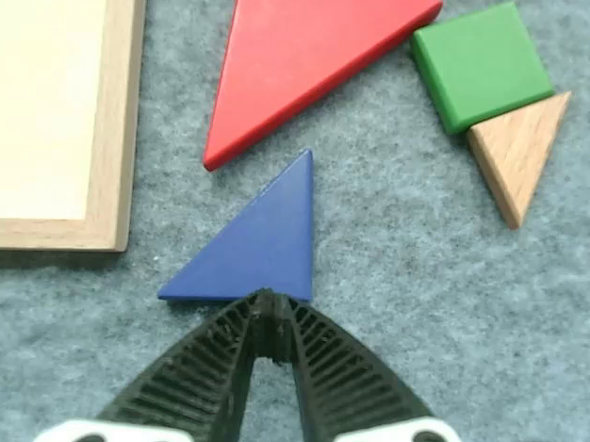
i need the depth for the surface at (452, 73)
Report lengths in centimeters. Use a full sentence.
The surface at (452, 73) has a depth from the camera of 13.4 cm.
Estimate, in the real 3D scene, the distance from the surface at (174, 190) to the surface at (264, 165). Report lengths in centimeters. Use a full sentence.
Taking depth into account, the surface at (174, 190) and the surface at (264, 165) are 3.0 cm apart.
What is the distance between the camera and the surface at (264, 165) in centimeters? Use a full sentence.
The surface at (264, 165) appears at a camera distance of 14.0 cm.
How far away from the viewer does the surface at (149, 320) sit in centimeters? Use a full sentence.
In this image, the depth of the surface at (149, 320) is roughly 13.4 cm.
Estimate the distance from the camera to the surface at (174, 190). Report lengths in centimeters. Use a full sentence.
The camera sees the surface at (174, 190) at a depth of 14.0 cm.
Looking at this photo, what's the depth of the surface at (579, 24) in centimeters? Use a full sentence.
Measured from the camera, the surface at (579, 24) is 14.4 cm away.
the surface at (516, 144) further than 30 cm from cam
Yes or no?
No.
